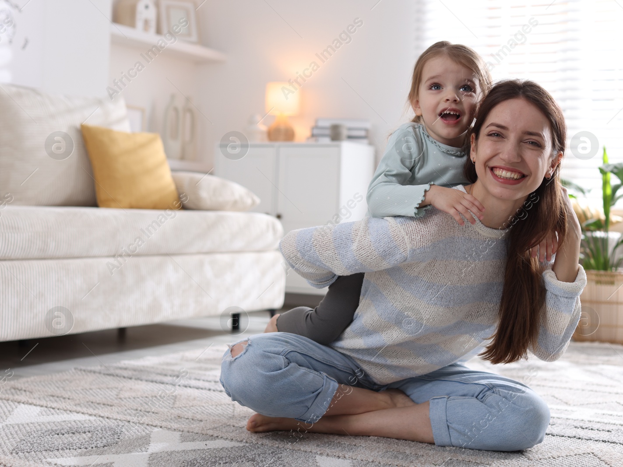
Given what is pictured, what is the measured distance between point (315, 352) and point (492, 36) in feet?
9.08

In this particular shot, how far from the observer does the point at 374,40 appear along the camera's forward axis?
3.75 metres

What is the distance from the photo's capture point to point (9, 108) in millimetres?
2343

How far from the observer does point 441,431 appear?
1.21m

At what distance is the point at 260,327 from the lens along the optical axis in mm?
2779

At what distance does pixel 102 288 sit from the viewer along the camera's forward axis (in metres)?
2.02

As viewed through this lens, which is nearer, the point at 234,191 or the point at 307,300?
the point at 234,191

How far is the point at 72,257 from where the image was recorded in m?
1.95

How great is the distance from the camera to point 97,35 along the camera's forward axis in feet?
11.1

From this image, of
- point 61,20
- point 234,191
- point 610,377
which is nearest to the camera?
point 610,377

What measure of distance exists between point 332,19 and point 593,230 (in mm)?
1943

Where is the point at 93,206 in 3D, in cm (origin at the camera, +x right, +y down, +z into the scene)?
(-86, -10, 255)

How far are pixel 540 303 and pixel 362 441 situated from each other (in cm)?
42

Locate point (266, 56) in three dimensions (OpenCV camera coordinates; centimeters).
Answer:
(-28, -112, 408)

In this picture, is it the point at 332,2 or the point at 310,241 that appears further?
the point at 332,2

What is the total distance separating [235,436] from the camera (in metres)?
1.24

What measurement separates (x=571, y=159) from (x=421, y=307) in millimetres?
2550

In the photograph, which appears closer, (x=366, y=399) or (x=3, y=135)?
(x=366, y=399)

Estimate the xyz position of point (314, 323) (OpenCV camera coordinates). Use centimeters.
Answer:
(1, 18, 126)

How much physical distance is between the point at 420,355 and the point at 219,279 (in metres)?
1.35

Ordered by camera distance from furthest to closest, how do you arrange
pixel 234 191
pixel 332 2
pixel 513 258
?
pixel 332 2
pixel 234 191
pixel 513 258

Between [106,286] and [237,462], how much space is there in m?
1.10

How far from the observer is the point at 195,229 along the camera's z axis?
91.9 inches
